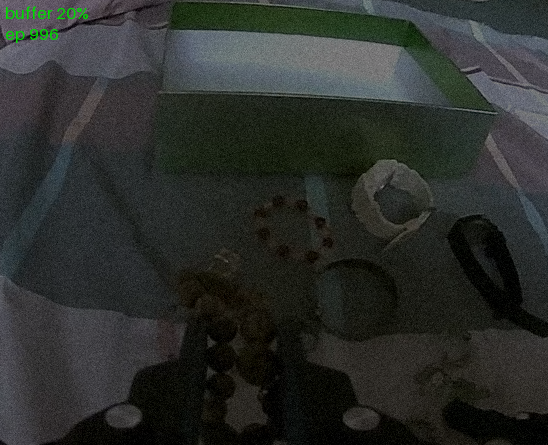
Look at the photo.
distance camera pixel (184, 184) approx. 0.339 m
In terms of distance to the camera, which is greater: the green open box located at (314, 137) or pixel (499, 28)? pixel (499, 28)
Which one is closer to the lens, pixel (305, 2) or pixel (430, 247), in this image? pixel (430, 247)
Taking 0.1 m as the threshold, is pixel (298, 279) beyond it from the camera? yes
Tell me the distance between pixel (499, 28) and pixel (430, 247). approx. 0.690 m
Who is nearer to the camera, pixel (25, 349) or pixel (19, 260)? pixel (25, 349)
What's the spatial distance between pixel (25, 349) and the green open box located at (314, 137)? approx. 0.244 m
